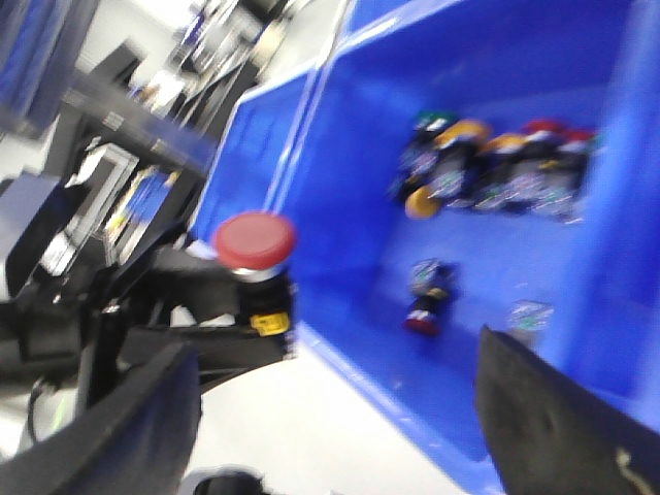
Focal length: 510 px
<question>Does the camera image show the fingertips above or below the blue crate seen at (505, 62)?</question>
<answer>In the camera image, the fingertips are below the blue crate seen at (505, 62).</answer>
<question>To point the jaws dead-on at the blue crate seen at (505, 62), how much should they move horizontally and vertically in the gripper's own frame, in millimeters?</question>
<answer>In the end effector's frame, pointing the fingers straight at the blue crate seen at (505, 62) calls for a shift of 163 mm right and 55 mm up.</answer>
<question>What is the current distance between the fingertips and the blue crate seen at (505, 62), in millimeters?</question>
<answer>The blue crate seen at (505, 62) is 449 mm away.</answer>
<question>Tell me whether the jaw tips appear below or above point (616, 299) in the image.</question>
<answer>The jaw tips appear below point (616, 299) in the image.</answer>
